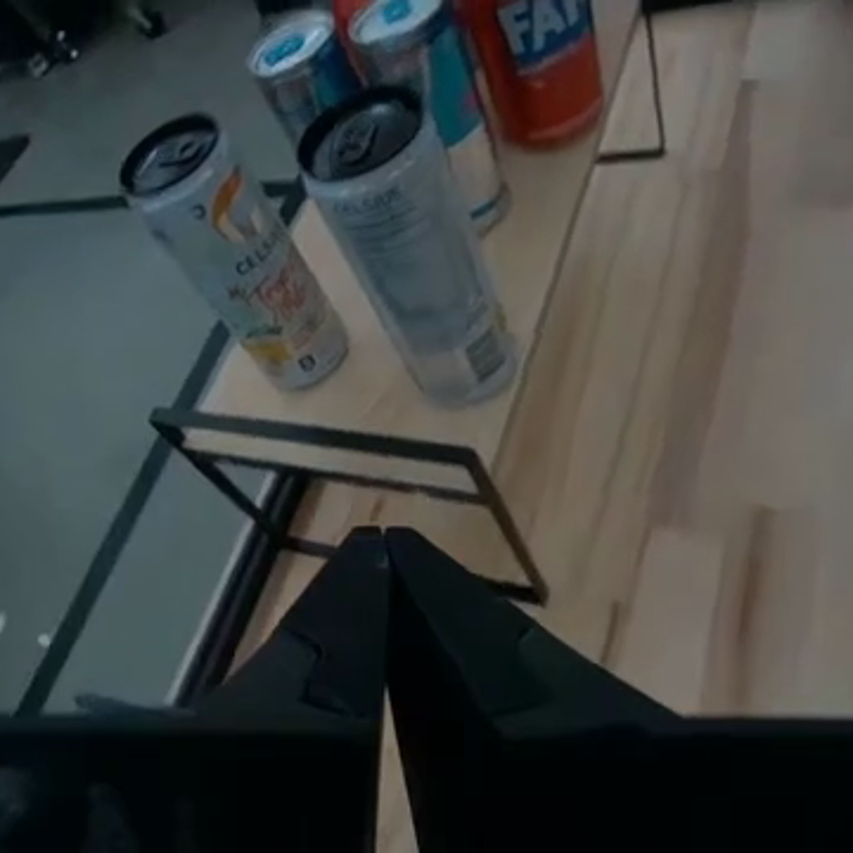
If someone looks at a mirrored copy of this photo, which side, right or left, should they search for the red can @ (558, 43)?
Left.

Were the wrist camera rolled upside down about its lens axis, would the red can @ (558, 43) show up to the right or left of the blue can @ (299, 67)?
Left.

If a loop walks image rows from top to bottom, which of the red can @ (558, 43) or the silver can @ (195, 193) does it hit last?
The silver can.

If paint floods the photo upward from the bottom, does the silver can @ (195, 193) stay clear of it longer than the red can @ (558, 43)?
No.

